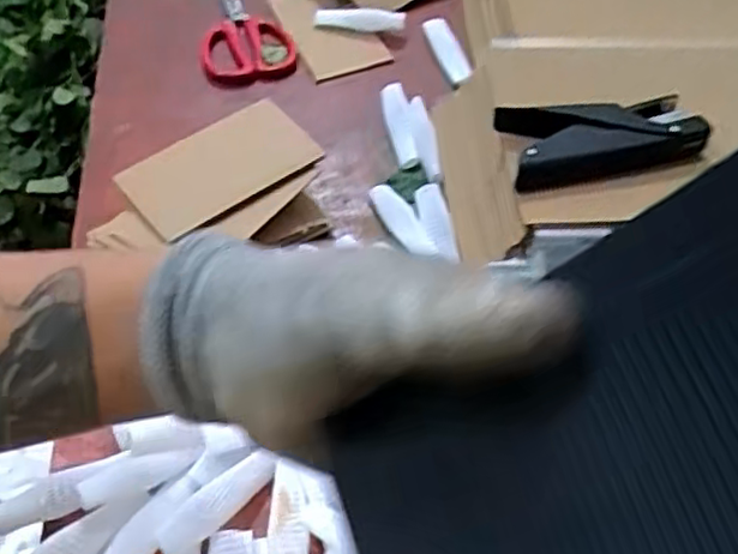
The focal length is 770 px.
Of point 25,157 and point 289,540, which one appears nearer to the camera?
point 289,540

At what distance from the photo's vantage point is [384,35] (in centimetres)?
78.7

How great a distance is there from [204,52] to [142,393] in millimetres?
587

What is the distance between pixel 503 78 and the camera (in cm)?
66.1

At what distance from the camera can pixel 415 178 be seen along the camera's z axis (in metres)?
0.661

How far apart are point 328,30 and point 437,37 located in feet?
0.366

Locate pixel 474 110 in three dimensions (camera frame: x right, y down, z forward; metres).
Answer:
(0.094, -0.148, 0.686)

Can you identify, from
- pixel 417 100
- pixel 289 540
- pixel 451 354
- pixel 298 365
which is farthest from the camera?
pixel 417 100

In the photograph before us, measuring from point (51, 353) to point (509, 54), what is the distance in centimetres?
50.4

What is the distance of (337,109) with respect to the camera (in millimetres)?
712

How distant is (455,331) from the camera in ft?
0.560

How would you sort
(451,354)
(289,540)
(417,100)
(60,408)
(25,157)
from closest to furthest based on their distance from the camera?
(451,354), (60,408), (289,540), (417,100), (25,157)

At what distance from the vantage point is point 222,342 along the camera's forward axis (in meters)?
0.213

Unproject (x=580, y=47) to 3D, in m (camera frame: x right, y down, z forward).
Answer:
(0.179, -0.195, 0.650)

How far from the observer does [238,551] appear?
450 millimetres

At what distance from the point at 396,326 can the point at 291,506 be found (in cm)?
31.4

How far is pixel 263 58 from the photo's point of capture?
0.733m

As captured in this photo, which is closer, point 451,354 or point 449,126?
point 451,354

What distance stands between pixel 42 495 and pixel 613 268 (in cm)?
41.3

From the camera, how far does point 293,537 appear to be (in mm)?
443

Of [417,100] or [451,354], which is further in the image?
[417,100]

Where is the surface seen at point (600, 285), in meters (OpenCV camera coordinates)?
(0.051, 0.002, 0.167)

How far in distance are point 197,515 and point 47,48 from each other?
0.972 metres
